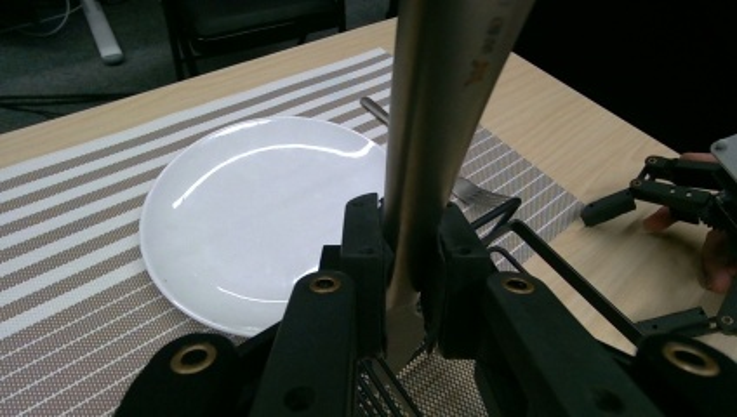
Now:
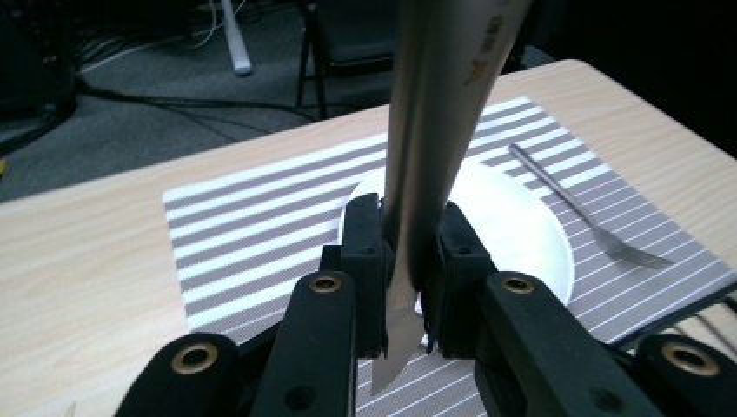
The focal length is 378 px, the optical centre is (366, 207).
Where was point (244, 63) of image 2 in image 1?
[113, 50]
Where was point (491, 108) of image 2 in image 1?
[342, 63]
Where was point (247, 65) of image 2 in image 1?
[117, 51]
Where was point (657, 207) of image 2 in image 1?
[510, 147]
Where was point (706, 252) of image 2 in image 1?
[555, 185]
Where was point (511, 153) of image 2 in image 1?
[363, 107]
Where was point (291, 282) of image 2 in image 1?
[82, 288]
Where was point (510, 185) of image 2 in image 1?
[355, 139]
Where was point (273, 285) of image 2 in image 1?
[57, 296]
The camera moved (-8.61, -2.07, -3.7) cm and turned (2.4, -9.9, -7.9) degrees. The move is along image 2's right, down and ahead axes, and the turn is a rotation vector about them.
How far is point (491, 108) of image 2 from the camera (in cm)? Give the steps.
Same point in image 1: (342, 63)
Lens distortion: small
Without the rotation = (342, 63) rotated by (-2.4, 9.9, 7.9) degrees = (426, 82)
Disparity in x = 426 - 491 = -65 px
Pixels from centre = 426 - 366 = 60 px
Depth = (focal length × move right - pixels from centre × move ahead) / disparity = (378 × (-8.61) - 60 × (-3.7)) / (-65) = (-3254.58 - (-222)) / (-65) = -3032.58 / (-65) = 46.7 cm
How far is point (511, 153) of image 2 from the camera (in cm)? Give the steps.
Same point in image 1: (363, 107)
Lens distortion: small
Without the rotation = (363, 107) rotated by (-2.4, 9.9, 7.9) degrees = (441, 127)
Disparity in x = 441 - 511 = -70 px
Pixels from centre = 441 - 366 = 75 px
Depth = (focal length × move right - pixels from centre × move ahead) / disparity = (378 × (-8.61) - 75 × (-3.7)) / (-70) = (-3254.58 - (-277.5)) / (-70) = -2977.08 / (-70) = 42.5 cm
